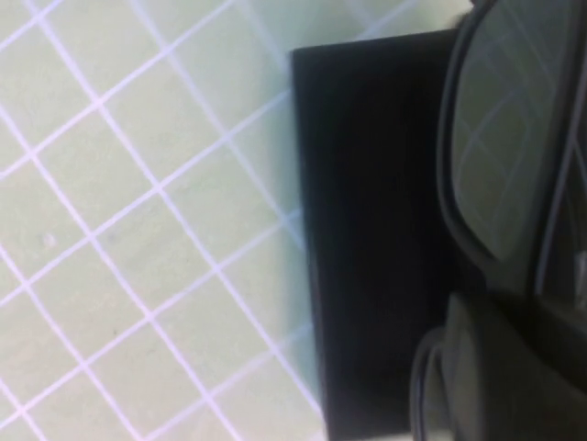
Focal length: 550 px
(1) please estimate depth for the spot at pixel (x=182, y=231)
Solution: Roughly 26.4 cm.
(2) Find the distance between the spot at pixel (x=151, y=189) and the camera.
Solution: Roughly 26.4 cm.
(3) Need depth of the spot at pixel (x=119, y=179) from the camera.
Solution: Roughly 26.5 cm.
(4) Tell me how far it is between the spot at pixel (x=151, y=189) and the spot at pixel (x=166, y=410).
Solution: Roughly 10.7 cm.
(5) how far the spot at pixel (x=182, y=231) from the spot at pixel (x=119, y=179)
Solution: Roughly 3.9 cm.
